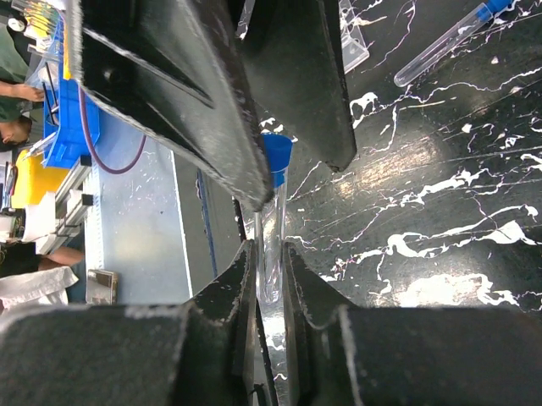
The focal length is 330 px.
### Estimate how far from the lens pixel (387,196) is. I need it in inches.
11.0 inches.

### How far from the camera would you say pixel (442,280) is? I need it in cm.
The depth is 24.6 centimeters.

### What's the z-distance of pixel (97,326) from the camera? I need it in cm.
3.3 centimeters from the camera.

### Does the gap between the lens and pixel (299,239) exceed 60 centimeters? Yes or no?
No

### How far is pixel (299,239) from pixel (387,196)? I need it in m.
roughly 0.104 meters

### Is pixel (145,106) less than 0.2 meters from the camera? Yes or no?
Yes

